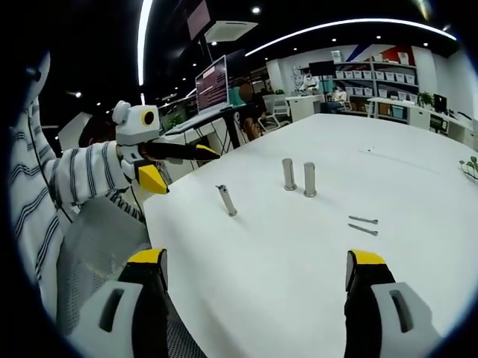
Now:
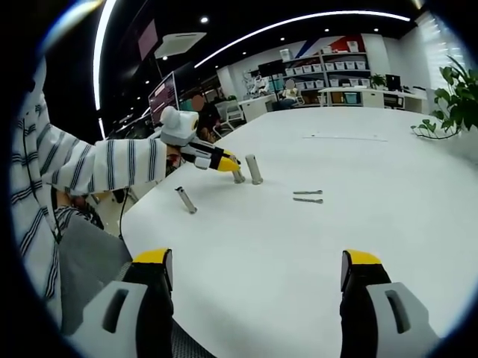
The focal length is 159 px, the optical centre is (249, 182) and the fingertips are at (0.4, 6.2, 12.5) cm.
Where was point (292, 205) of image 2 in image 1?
[346, 231]
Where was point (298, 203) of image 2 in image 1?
[353, 231]
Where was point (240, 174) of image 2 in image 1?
[292, 181]
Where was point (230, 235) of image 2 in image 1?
[274, 254]
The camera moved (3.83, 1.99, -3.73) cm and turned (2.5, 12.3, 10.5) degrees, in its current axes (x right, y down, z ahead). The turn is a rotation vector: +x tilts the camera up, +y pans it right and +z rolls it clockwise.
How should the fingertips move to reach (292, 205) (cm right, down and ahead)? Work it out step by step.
In image 1: (346, 231)
Lens distortion: too large to triangulate
Depth by eye ~ 25.9 cm
Right of the camera ~ 7.2 cm
Down from the camera ~ 3.9 cm
Offset = (right, down, depth) - fingertips = (7.2, 3.9, 25.9) - (0.4, 6.2, 12.5) = (6.8, -2.3, 13.4) cm
If I closed now, would that point be between the fingertips? no
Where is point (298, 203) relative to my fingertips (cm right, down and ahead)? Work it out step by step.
In image 1: (353, 231)
Lens distortion: too large to triangulate
Depth by eye ~ 25.7 cm
Right of the camera ~ 8.3 cm
Down from the camera ~ 3.6 cm
Offset = (right, down, depth) - fingertips = (8.3, 3.6, 25.7) - (0.4, 6.2, 12.5) = (7.9, -2.6, 13.2) cm
If I closed now, would that point be between the fingertips? no
